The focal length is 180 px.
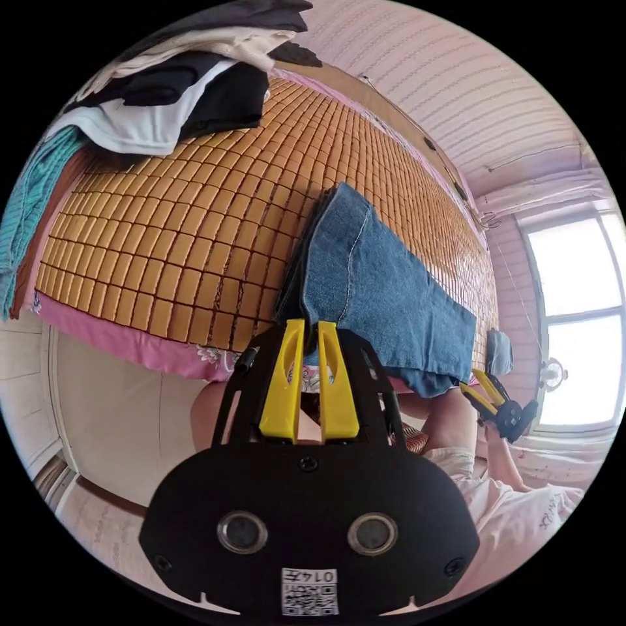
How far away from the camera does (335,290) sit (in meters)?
0.247

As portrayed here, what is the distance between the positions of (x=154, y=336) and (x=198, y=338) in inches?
2.61

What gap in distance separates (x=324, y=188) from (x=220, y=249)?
0.828 feet

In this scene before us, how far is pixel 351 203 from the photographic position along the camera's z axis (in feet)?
0.911

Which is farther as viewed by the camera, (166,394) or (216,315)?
(166,394)

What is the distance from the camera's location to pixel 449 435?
1.444 feet

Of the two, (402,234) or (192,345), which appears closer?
(192,345)

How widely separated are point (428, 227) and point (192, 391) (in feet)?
3.569

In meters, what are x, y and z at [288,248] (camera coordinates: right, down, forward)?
(-0.042, -0.114, 0.279)

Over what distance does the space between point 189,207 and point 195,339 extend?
0.200 meters

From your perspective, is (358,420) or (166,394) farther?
(166,394)

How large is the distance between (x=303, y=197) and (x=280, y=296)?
20.2cm

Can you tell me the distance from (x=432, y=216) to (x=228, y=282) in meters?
0.771

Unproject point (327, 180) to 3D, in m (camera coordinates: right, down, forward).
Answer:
(0.029, -0.307, 0.336)

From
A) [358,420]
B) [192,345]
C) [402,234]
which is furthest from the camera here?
[402,234]

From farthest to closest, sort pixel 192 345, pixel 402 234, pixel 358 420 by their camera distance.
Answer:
pixel 402 234
pixel 192 345
pixel 358 420

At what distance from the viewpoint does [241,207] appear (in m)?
0.247

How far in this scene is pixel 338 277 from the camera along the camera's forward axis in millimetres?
253

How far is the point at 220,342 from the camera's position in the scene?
0.228 meters

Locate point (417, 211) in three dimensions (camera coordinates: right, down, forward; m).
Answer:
(0.363, -0.382, 0.523)

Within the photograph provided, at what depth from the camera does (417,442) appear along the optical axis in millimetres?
441

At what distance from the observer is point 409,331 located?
13.90 inches

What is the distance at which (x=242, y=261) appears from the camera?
246 millimetres
